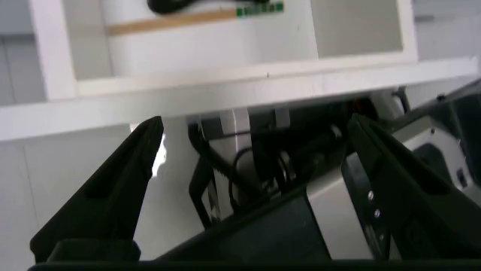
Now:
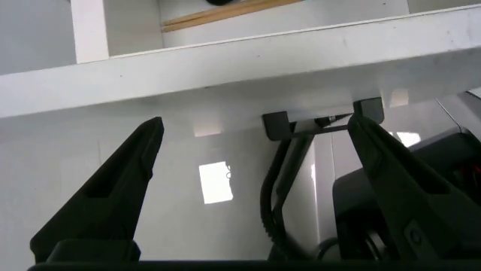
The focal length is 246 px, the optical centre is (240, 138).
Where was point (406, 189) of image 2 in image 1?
on the gripper
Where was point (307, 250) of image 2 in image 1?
[230, 160]
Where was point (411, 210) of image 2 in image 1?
on the gripper
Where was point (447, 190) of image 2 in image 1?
on the gripper
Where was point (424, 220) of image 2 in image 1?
on the gripper
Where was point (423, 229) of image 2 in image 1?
on the gripper
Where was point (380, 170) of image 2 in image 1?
on the gripper
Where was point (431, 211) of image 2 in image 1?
on the gripper
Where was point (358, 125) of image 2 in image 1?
on the gripper
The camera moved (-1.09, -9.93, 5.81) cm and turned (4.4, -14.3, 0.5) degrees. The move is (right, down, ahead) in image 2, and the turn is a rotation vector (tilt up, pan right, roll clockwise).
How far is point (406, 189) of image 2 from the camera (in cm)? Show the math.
Same point in image 1: it moves with the camera, so can't triangulate
Depth ≈ 8.4 cm
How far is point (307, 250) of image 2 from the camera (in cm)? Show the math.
Same point in image 1: (230, 160)
Lens distortion: small
With the camera's turn undone = (230, 160) rotated by (-4.4, 14.3, -0.5) degrees = (293, 180)
Parallax in y = 180 - 250 = -70 px
Pixels from centre = 180 - 138 = 42 px
Depth = (focal length * move down - pixels from centre * move ahead) / parallax = (246 * (-9.93) - 42 * 5.81) / (-70) = (-2442.78 - 244.02) / (-70) = -2686.8 / (-70) = 38.4 cm
